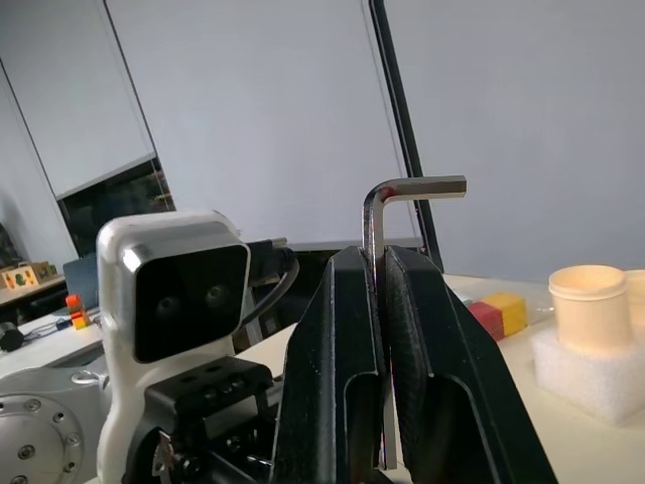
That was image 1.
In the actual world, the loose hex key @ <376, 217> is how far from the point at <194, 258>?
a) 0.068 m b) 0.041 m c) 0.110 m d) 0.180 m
a)
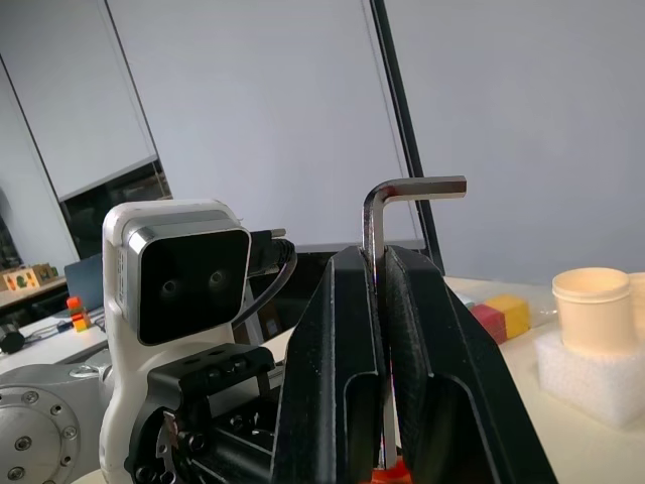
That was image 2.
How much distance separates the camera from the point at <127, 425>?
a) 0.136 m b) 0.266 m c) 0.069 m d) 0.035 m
a)
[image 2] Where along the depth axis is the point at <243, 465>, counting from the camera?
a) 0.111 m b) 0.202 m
a)
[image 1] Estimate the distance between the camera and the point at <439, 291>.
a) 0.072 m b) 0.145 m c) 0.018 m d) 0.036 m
a)
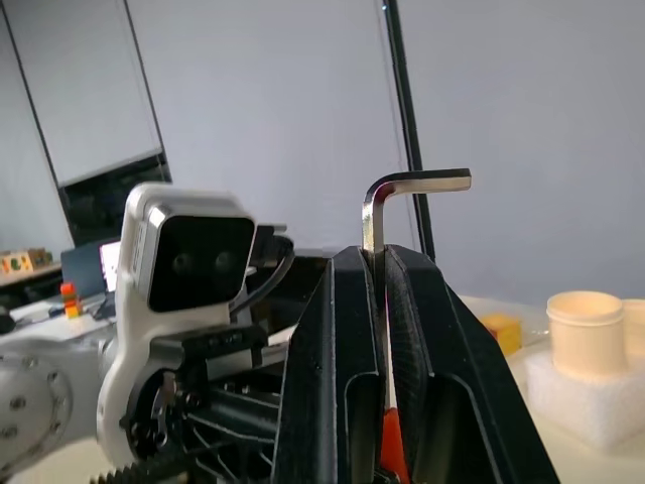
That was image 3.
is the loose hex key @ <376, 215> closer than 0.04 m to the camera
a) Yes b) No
b)
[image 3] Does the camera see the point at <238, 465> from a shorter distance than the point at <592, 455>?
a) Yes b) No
a)
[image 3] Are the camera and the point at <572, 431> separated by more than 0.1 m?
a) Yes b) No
a)
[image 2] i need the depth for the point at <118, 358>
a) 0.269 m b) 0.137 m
b)
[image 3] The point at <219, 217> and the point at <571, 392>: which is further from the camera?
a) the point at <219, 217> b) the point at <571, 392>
b)
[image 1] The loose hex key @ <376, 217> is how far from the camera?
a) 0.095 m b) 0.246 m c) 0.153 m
a)
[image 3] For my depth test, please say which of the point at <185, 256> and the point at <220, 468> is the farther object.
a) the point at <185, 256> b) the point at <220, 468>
a)
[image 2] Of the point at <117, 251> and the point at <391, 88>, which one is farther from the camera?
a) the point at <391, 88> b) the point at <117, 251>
a)
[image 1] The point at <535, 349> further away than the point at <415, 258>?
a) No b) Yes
b)
